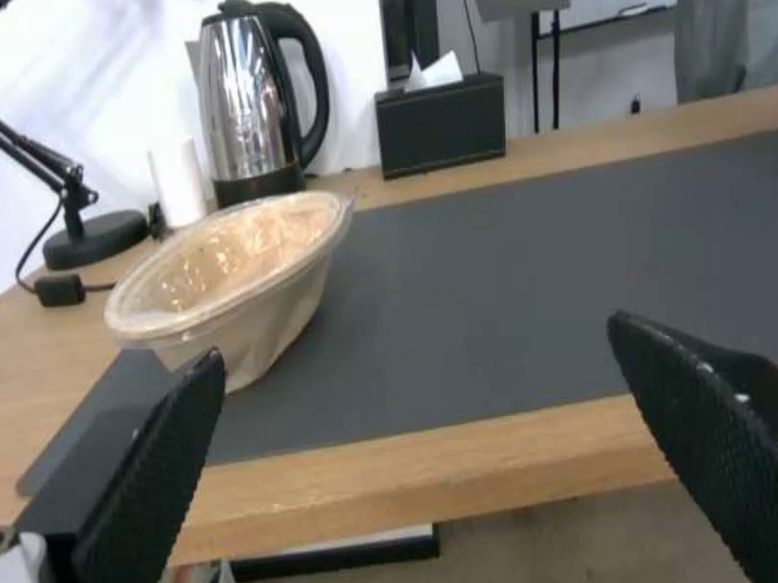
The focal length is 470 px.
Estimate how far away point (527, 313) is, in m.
0.335
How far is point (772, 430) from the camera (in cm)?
7.5
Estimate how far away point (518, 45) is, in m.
2.707
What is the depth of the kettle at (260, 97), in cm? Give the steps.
Real size ≈ 20.1 cm
Opposite edges: (200, 107), (327, 87)
Apparent size = sqrt((327 - 200)^2 + (107 - 87)^2) = 129 px
Distance = focal length * real size / apparent size = 470 * 20.1 / 129 = 73.2 cm
